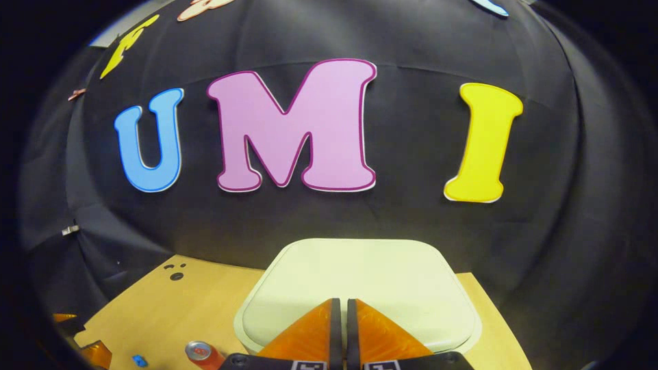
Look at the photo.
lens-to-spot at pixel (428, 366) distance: 5.0 cm
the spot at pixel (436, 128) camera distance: 38.0 cm
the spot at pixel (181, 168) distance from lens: 47.6 cm
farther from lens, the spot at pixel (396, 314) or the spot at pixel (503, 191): the spot at pixel (503, 191)
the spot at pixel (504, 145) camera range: 35.9 cm
